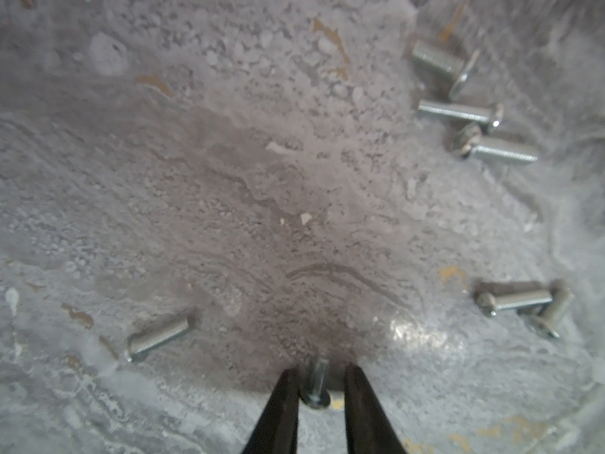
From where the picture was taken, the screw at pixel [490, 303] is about 0.082 meters away.
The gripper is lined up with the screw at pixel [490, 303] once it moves 0.054 meters right and 0.032 meters up.
